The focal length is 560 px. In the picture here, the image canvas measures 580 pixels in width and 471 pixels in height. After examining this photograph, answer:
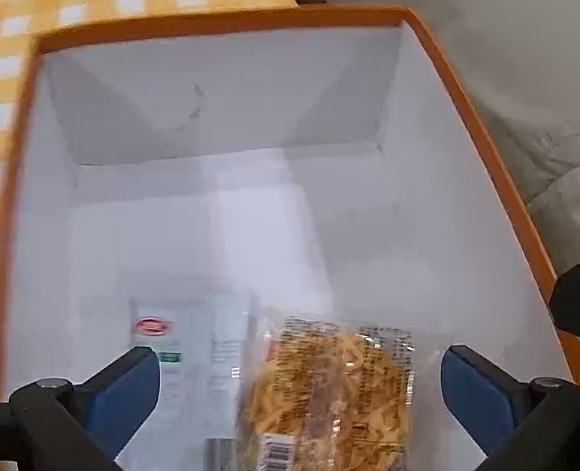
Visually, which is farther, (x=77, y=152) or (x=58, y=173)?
(x=77, y=152)

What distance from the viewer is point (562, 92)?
0.478m

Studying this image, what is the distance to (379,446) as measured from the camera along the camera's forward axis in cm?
24.5

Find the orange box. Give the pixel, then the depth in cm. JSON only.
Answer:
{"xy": [478, 142], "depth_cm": 24.6}

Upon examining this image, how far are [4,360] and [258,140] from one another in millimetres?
229

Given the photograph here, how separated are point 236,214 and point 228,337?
82 millimetres

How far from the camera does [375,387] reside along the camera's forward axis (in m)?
0.262

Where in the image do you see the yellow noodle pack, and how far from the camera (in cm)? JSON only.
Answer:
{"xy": [331, 409], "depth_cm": 25.4}

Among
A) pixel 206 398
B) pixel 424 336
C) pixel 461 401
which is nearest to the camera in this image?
pixel 461 401

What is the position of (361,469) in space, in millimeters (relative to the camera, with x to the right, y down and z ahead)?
(32, 106, 238)

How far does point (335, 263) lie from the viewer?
0.333 meters

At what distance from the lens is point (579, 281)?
0.438 feet

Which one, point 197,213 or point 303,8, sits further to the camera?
point 197,213

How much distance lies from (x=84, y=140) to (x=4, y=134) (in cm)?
9.3

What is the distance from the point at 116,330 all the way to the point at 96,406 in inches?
8.01

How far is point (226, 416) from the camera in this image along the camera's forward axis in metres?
0.270

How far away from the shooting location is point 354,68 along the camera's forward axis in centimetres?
32.7

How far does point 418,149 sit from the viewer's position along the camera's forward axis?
317 millimetres

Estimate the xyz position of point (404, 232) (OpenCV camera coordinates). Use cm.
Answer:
(7.1, -0.2, 34.6)
